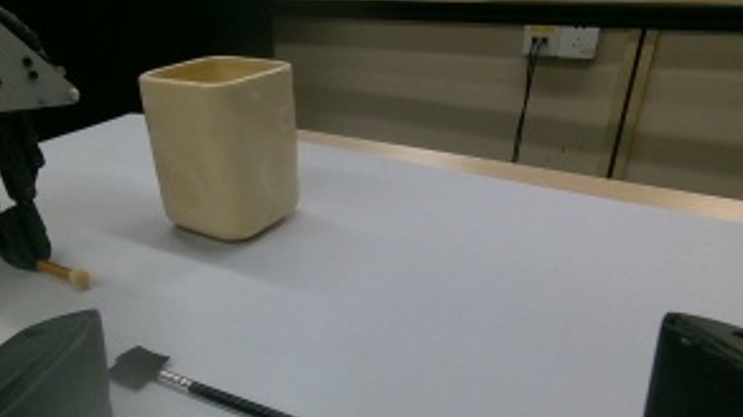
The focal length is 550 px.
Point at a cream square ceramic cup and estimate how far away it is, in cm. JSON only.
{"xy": [220, 102], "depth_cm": 33.4}
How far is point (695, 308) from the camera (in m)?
0.300
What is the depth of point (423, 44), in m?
1.491
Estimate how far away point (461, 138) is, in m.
1.557
